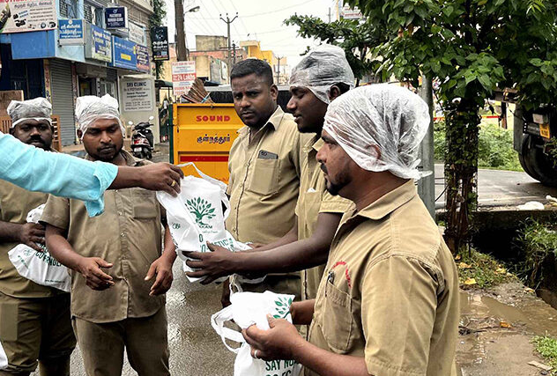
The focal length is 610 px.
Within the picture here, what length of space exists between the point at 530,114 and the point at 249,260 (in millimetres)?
8954

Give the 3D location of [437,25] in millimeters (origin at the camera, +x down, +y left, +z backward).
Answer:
(-1430, -1389, -5521)

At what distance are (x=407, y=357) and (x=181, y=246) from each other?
1.27m

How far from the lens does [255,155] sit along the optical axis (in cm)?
332

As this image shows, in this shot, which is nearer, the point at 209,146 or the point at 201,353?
the point at 201,353

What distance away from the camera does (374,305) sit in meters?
1.57

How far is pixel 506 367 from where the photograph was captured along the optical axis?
438 centimetres

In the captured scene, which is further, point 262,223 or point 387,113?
point 262,223

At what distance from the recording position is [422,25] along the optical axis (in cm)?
561

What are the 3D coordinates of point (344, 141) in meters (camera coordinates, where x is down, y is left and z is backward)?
(-0.13, -0.18, -1.77)

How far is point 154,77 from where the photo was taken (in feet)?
118

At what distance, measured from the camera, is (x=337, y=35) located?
7254 millimetres

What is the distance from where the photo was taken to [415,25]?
568 cm

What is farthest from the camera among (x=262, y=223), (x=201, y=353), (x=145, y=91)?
(x=145, y=91)

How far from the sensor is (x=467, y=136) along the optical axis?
644cm

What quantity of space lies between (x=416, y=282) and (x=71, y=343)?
2533mm

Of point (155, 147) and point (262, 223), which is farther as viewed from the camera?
point (155, 147)

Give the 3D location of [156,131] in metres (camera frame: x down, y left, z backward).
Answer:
(-2.89, 6.25, -30.71)

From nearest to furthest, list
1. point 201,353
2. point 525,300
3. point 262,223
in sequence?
point 262,223, point 201,353, point 525,300

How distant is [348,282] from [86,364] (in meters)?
1.84

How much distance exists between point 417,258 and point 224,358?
11.4 ft

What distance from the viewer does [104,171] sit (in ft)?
7.04

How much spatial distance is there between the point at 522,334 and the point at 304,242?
327 cm
